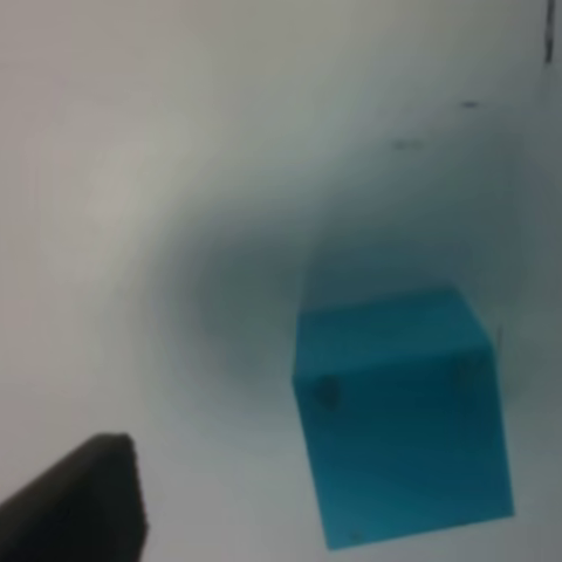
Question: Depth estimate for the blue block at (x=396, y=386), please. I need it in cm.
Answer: 13.8cm

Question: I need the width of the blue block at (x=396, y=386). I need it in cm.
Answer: 3.9cm

